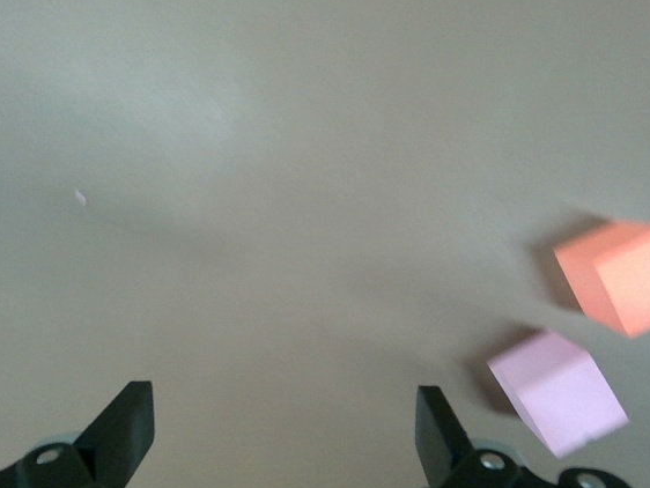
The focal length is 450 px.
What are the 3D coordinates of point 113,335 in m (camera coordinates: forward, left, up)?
(0.401, 0.192, -0.083)

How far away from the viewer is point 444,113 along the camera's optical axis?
0.379m

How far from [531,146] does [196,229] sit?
29.7 cm

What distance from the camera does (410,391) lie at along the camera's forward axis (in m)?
0.406

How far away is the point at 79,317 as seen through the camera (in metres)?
0.400

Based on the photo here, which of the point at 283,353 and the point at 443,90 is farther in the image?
the point at 283,353

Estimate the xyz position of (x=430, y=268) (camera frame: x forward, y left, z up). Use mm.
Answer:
(394, -92, -22)

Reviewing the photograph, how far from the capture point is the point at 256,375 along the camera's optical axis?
0.404 metres

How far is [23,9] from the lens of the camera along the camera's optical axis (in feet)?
1.218

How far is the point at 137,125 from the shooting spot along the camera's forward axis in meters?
0.381

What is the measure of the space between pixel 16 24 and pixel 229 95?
0.634ft

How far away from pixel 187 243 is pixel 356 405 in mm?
210

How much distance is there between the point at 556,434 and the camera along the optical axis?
33.7cm

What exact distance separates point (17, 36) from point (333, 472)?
0.477m

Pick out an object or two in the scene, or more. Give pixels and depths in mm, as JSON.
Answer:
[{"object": "loose pink block", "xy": [559, 391], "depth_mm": 333}]

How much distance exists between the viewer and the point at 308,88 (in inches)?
14.87
